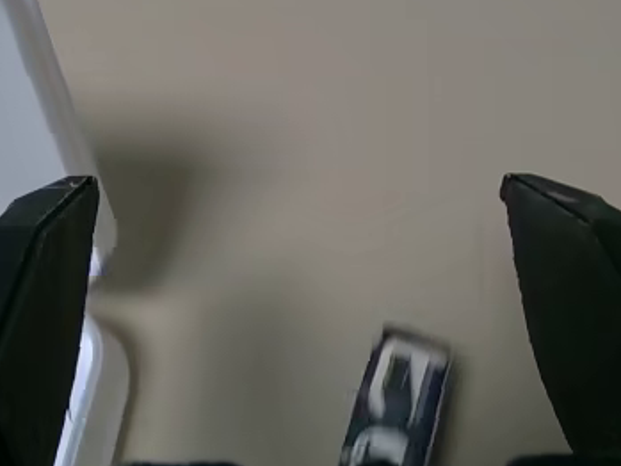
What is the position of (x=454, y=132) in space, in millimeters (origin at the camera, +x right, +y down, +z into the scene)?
(36, -26, 180)

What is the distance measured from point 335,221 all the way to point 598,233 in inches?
3.18

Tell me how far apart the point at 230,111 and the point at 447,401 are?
93 millimetres

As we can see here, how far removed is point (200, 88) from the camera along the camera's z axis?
0.643ft

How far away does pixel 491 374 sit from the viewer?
151 mm

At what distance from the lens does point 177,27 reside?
0.209 meters

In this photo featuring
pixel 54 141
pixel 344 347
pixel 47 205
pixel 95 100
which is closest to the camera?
pixel 47 205

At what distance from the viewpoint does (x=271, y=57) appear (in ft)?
0.652

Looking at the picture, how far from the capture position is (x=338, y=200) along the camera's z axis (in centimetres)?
17.4

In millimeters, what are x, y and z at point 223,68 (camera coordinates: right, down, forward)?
(-25, -48, 199)

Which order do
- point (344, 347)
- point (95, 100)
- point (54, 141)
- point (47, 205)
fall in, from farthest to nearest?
1. point (95, 100)
2. point (344, 347)
3. point (54, 141)
4. point (47, 205)

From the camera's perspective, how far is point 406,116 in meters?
0.184

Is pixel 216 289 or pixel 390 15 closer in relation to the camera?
pixel 216 289

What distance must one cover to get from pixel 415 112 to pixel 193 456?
100 millimetres

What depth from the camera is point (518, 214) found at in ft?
0.388

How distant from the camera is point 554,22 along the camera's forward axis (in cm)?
19.4

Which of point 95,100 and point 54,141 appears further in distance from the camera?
point 95,100

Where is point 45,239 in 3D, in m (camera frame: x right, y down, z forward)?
(-0.036, 0.001, 0.093)

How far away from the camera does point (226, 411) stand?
0.499 feet

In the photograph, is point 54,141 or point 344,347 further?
point 344,347

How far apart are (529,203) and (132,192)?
0.105 m

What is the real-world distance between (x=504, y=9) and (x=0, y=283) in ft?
0.532

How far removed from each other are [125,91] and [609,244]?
0.476 feet
